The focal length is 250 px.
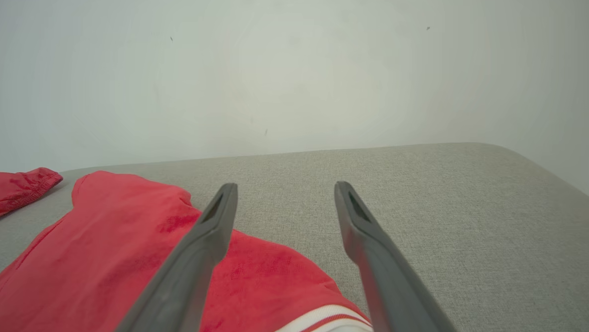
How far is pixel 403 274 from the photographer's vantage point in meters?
0.065

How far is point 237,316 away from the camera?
0.584 feet

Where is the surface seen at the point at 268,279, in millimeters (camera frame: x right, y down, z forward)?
(-22, 95, 199)

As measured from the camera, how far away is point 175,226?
227mm

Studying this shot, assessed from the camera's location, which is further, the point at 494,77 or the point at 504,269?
the point at 494,77

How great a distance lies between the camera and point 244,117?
646mm

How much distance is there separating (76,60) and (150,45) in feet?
0.732

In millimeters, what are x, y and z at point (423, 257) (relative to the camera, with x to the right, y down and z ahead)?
(123, 87, 227)

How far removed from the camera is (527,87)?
0.546 metres

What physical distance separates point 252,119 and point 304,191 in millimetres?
363

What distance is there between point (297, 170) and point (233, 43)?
366 millimetres

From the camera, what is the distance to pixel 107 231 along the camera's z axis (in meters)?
0.252

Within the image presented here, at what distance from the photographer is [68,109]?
68.9 centimetres

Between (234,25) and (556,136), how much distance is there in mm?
810

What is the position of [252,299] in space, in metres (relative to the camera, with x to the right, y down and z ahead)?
(-0.034, 0.106, 0.187)

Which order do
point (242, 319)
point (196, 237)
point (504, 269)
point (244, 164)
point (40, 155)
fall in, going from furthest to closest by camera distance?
point (40, 155), point (244, 164), point (504, 269), point (242, 319), point (196, 237)

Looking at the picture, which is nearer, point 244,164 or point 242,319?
point 242,319

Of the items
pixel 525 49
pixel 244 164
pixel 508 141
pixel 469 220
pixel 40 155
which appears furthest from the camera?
pixel 40 155

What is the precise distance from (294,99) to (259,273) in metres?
0.485

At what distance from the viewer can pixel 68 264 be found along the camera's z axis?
245 millimetres

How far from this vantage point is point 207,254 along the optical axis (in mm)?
78

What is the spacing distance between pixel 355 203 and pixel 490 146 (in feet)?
1.669

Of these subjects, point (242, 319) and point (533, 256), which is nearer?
point (242, 319)
